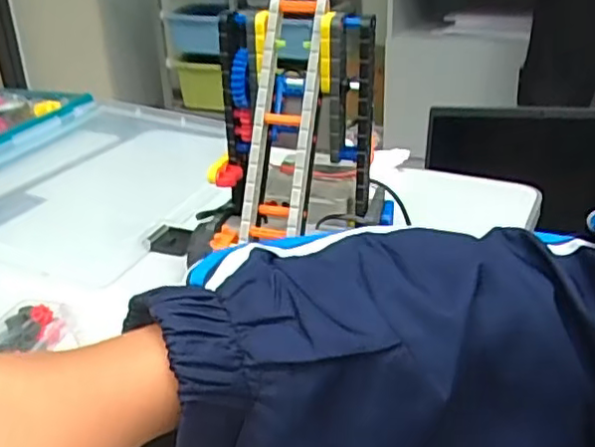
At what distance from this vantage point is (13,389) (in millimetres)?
192

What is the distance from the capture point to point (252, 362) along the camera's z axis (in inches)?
8.80

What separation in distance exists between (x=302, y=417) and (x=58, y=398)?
0.09m

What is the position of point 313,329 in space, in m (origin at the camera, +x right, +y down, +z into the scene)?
(0.006, 0.039, 0.233)

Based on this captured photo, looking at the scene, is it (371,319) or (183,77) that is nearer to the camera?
(371,319)

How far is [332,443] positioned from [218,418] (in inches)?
1.85

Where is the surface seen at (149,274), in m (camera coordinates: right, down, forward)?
(-0.123, 0.042, 0.529)

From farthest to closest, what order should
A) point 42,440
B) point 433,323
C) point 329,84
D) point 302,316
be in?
1. point 329,84
2. point 433,323
3. point 302,316
4. point 42,440

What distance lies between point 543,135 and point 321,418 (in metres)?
0.88

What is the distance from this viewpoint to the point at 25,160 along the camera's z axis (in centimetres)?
72.6

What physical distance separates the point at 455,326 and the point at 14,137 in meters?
0.62

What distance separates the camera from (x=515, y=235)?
314mm

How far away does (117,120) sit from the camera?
82.1 centimetres

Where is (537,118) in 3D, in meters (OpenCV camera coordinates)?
(0.379, -0.165, 1.012)

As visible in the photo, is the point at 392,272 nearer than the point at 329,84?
Yes

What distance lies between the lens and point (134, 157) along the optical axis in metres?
0.80

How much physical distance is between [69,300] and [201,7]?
6.873 ft

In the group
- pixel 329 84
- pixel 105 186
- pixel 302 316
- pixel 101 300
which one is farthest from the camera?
pixel 105 186

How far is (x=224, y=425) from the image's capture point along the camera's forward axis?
22.4 centimetres

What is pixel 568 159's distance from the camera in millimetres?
1032

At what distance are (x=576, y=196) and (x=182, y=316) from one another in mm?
979

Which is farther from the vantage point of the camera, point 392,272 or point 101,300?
point 101,300

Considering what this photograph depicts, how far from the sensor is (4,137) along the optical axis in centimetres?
72.0
